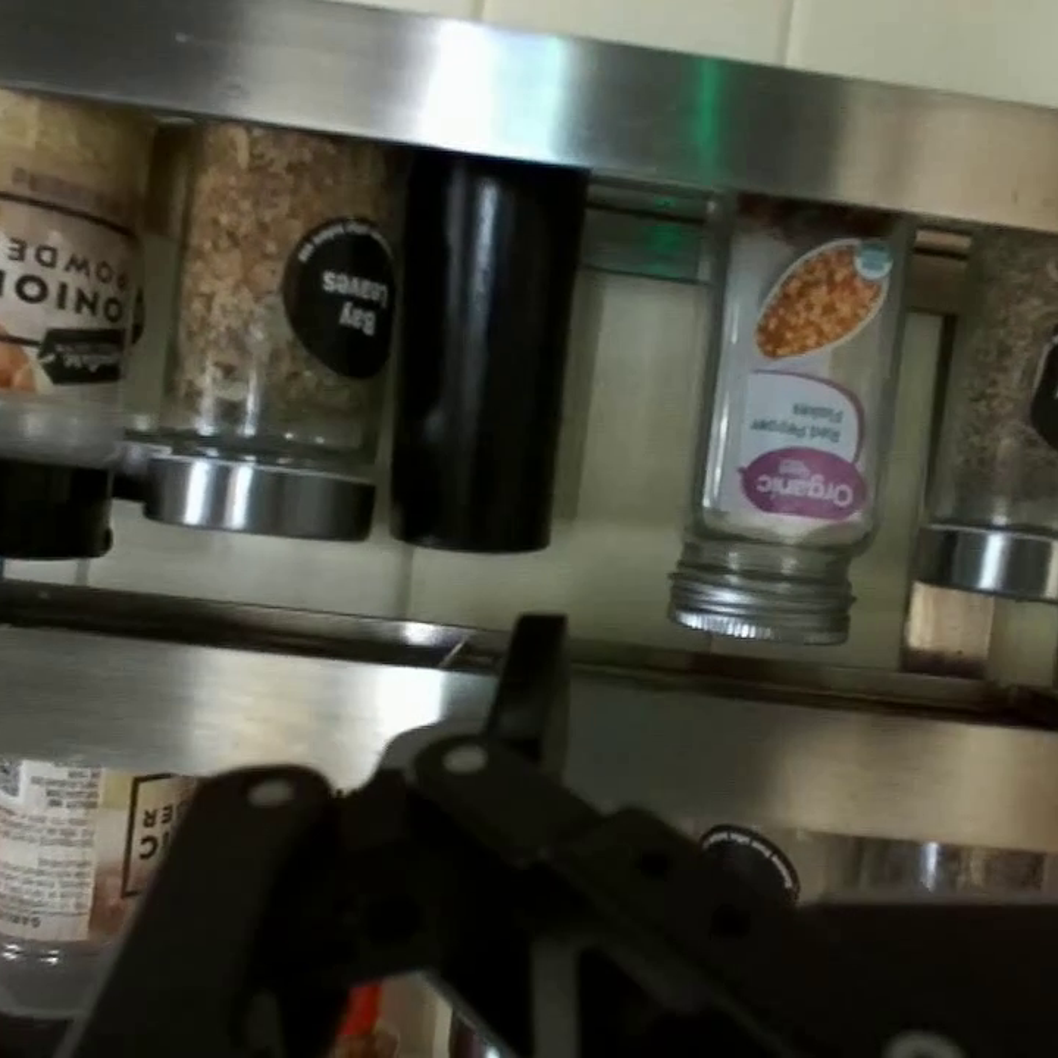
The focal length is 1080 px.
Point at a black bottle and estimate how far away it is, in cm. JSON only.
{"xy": [487, 354], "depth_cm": 22.5}
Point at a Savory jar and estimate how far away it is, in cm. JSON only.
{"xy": [1045, 397], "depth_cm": 22.6}
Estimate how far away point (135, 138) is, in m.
0.218
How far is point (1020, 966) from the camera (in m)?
0.088
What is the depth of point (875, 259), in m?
0.227
